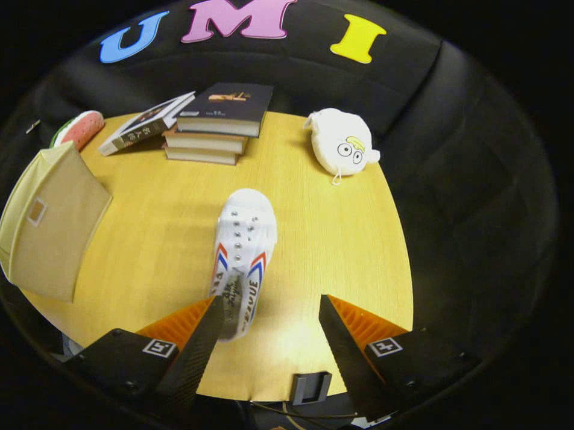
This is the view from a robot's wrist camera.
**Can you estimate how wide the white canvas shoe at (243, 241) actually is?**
6.6 centimeters

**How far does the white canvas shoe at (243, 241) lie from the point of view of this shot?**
25.4 centimeters

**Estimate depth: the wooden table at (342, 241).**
32.5 centimeters

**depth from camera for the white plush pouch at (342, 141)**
34.7 centimeters

